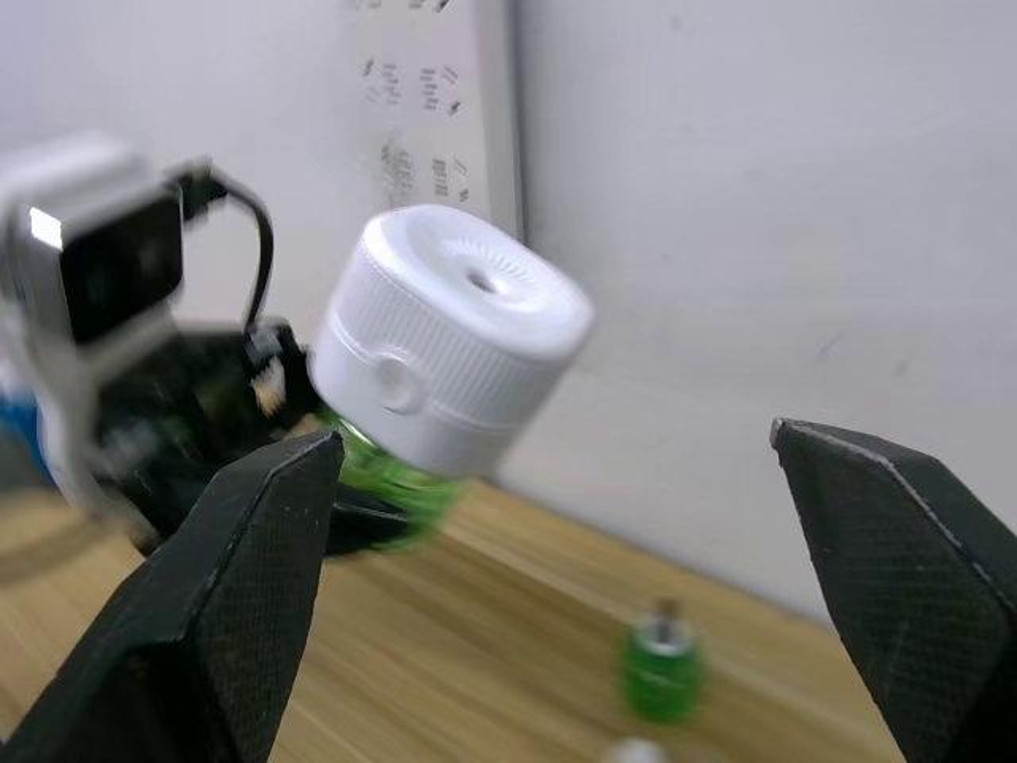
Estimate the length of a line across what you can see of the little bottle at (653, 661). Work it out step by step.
True span: about 4.3 cm
Edge pixels: (620, 661), (703, 661)
Span in the image = 703 - 620 = 83 px
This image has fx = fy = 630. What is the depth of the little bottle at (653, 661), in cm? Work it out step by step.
Distance = focal length * true span / span in the image = 630 * 4.3 / 83 = 32.6 cm
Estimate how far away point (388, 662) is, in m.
0.344
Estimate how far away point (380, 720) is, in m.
0.318
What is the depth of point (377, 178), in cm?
33.0
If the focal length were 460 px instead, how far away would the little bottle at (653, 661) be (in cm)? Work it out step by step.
Distance = focal length * true span / span in the image = 460 * 4.3 / 83 = 23.8 cm
